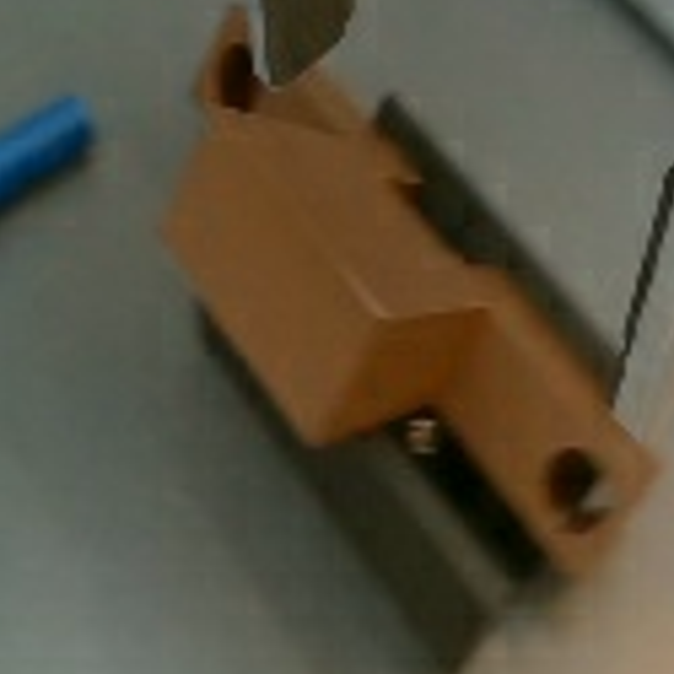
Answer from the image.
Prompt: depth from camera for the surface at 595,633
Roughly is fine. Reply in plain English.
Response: The surface at 595,633 is at a depth of 26cm.

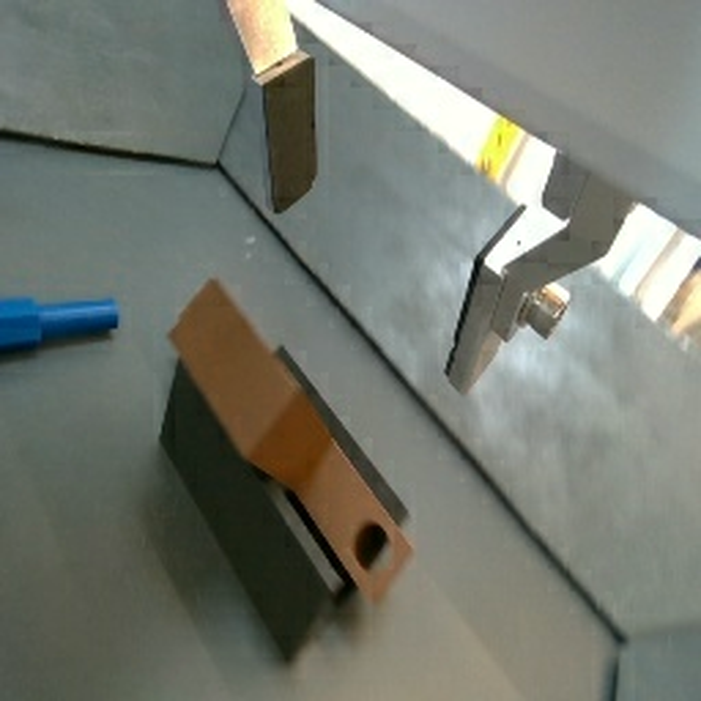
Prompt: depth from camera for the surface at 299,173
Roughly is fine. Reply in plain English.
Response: The surface at 299,173 is at a depth of 16cm.

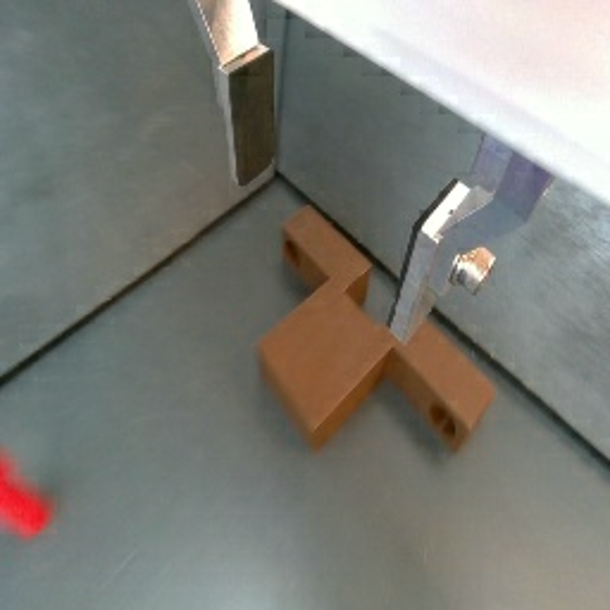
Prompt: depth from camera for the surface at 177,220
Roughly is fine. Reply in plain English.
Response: The surface at 177,220 is at a depth of 32cm.

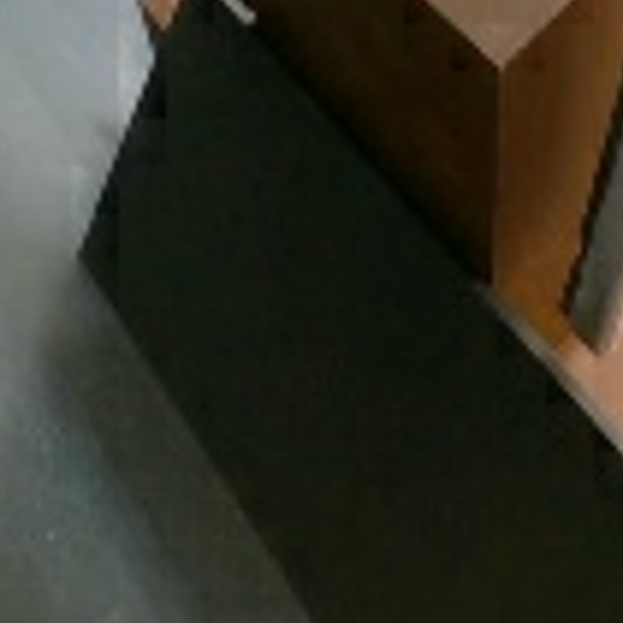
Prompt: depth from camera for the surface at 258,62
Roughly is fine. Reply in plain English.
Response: The surface at 258,62 is at a depth of 16cm.

